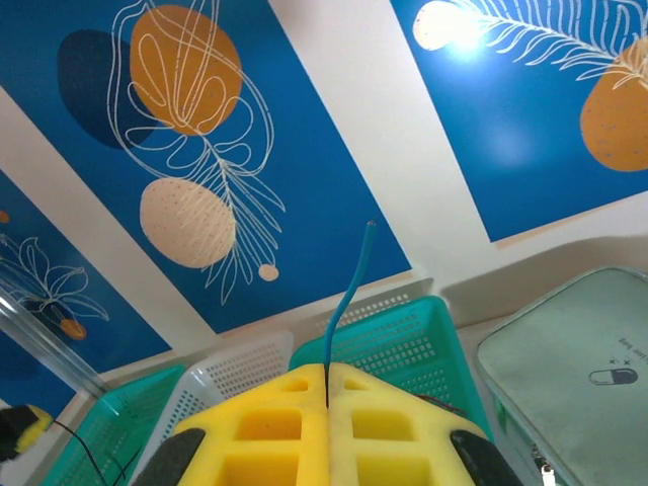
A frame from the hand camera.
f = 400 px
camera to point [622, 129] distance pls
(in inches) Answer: 18.8in.
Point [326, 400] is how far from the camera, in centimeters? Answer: 7.4cm.
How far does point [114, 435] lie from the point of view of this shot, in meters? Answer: 0.864m.
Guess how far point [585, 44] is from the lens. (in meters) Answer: 0.437m.
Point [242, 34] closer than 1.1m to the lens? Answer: Yep.
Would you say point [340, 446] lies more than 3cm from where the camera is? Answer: Yep.
